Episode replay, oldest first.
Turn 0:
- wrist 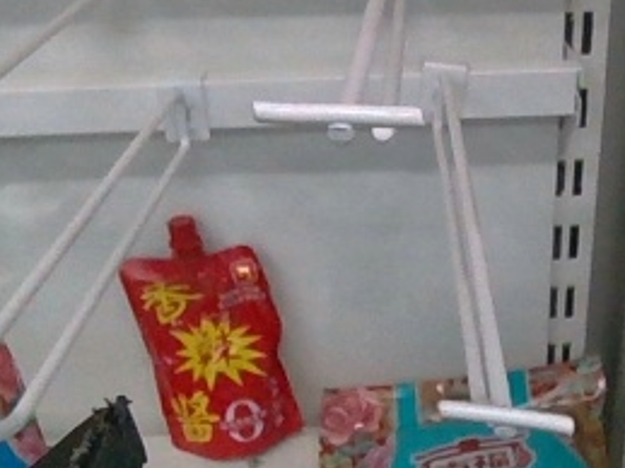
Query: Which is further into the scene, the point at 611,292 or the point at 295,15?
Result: The point at 611,292
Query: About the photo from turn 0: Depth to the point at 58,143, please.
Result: 59.8 centimeters
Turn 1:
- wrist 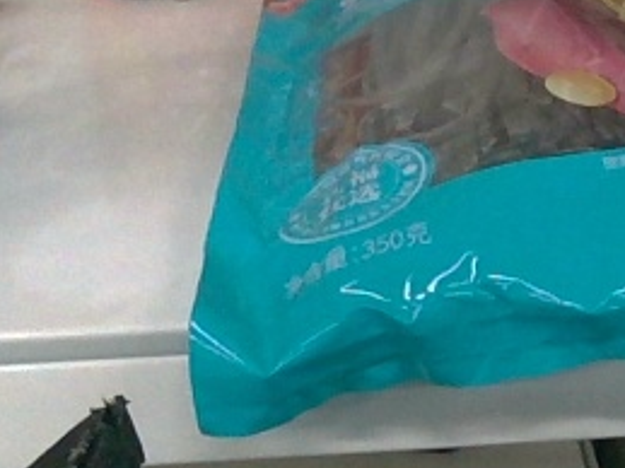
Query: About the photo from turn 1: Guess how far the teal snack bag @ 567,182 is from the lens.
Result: 22.7 centimeters
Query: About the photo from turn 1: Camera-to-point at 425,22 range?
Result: 34.2 centimeters
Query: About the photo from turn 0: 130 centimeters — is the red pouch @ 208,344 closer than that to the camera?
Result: Yes
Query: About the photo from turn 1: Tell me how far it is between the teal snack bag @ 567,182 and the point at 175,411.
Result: 11.6 centimeters
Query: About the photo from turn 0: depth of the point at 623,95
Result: 60.3 centimeters
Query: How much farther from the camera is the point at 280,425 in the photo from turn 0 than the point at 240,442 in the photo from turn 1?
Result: 43.8 centimeters
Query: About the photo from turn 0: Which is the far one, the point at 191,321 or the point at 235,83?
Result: The point at 191,321
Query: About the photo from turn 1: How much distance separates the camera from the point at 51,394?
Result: 26.2 centimeters
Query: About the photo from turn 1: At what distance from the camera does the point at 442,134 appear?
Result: 26.4 centimeters
